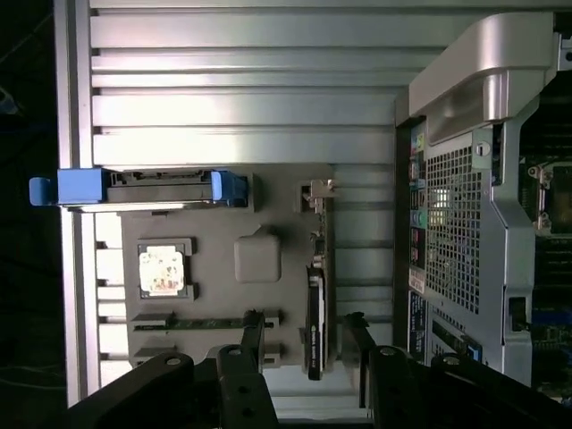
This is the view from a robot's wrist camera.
Q: camera to the gpu at (315, 298) longer than camera to the surface at (16, 368)?
(A) Yes
(B) No
A: B
Q: does the surface at (219, 34) sit further than 56 cm away from the lens
(A) No
(B) Yes
A: A
Q: Please estimate how far the gpu at (315, 298) lies from the surface at (159, 105).
(A) 39.3 cm
(B) 25.1 cm
A: B
Q: need distance the surface at (378, 60) to the surface at (509, 327)
(A) 42.5 cm
(B) 27.4 cm
A: B
Q: Compared with the surface at (509, 327), is the surface at (243, 180) farther from the camera?
(A) No
(B) Yes
A: B
Q: camera to the surface at (378, 60) distance pls
(A) 35.4 cm
(B) 19.0 cm
(C) 66.0 cm
(D) 10.2 cm
A: A
Q: Report the depth value at the surface at (220, 313).
(A) 36.4 cm
(B) 132.7 cm
(C) 86.3 cm
(D) 56.1 cm
A: A
Q: Say the depth of the surface at (159, 105).
(A) 36.2 cm
(B) 55.8 cm
(C) 23.4 cm
(D) 15.2 cm
A: A
